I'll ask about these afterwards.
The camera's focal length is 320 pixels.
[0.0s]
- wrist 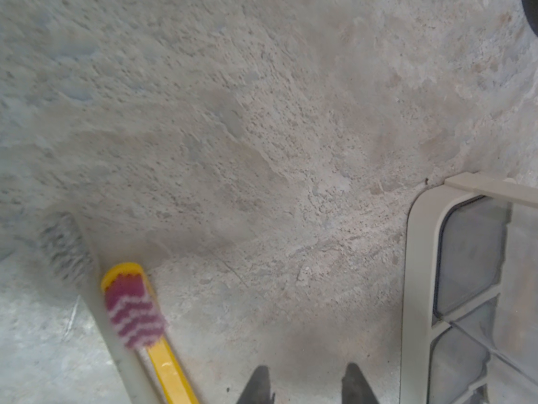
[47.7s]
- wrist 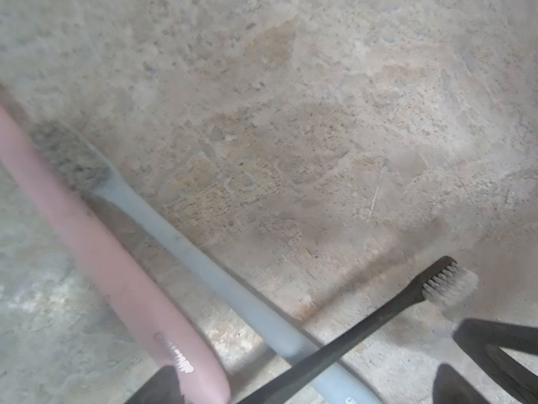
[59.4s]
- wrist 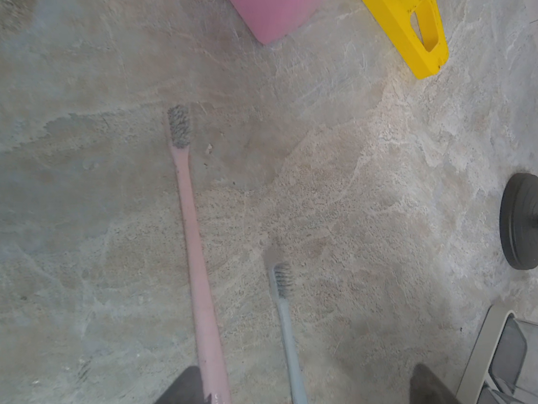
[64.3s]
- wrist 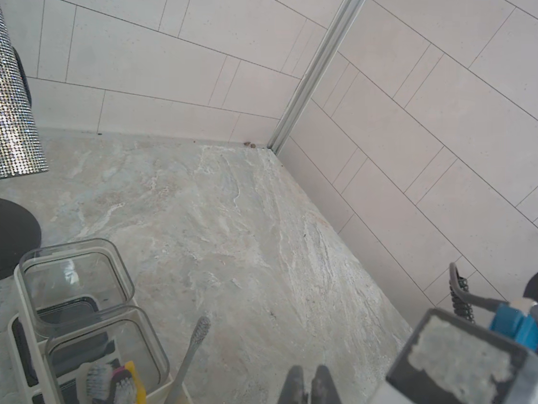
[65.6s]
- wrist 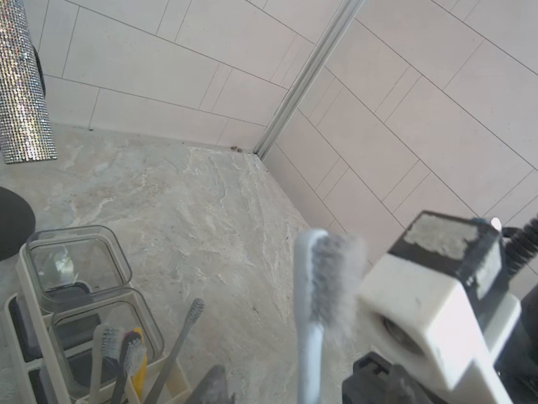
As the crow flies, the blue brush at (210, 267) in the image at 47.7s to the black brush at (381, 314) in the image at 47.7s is seventy-three millimetres.
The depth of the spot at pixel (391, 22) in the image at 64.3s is six hundred seventy-one millimetres.
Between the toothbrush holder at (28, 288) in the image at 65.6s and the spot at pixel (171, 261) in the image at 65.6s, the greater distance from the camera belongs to the spot at pixel (171, 261) in the image at 65.6s.
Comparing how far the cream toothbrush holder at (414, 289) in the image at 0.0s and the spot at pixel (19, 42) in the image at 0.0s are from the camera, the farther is the cream toothbrush holder at (414, 289) in the image at 0.0s.
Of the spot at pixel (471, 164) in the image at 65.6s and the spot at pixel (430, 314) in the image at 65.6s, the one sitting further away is the spot at pixel (471, 164) in the image at 65.6s.
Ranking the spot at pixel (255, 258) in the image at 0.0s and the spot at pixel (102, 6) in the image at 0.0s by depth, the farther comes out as the spot at pixel (255, 258) in the image at 0.0s.
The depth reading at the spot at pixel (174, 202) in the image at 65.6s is six hundred sixteen millimetres.
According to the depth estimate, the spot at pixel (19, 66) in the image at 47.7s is ninety-four millimetres from the camera.
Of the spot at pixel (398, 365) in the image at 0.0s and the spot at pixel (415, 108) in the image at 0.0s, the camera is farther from the spot at pixel (398, 365) in the image at 0.0s.
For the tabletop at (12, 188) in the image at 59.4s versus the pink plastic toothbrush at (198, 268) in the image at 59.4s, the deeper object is the pink plastic toothbrush.
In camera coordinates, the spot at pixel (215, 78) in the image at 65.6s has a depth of seven hundred twenty-one millimetres.
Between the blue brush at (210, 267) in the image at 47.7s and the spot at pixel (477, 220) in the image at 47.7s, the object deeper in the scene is the spot at pixel (477, 220) in the image at 47.7s.
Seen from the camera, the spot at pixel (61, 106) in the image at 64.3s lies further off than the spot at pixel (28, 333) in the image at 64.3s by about two hundred ninety-six millimetres.
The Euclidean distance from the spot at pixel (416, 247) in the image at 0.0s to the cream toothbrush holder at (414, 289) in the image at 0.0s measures twenty-five millimetres.
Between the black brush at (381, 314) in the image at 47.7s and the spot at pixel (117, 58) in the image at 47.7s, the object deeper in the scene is the black brush at (381, 314) in the image at 47.7s.
